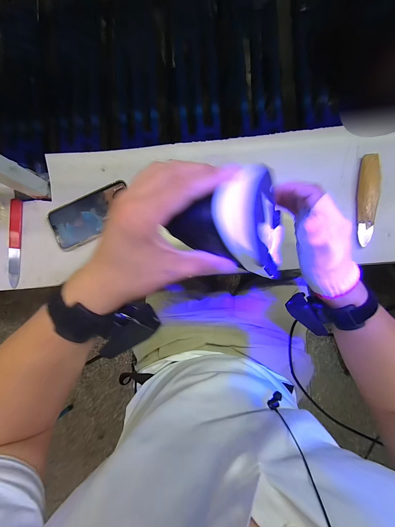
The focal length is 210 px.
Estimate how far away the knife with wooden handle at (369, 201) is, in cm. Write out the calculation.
Edges: (371, 153), (364, 247)
True size ≈ 16.8 cm
Apparent size = √((371 − 364)² + (247 − 153)²) = 94 px
Depth = focal length × true size ÷ apparent size = 210 × 16.8 ÷ 94 = 37.5 cm
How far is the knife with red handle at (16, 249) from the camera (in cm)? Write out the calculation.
Edges: (16, 198), (13, 289)
True size ≈ 17.3 cm
Apparent size = √((16 − 13)² + (289 − 198)²) = 91 px
Depth = focal length × true size ÷ apparent size = 210 × 17.3 ÷ 91 = 39.9 cm
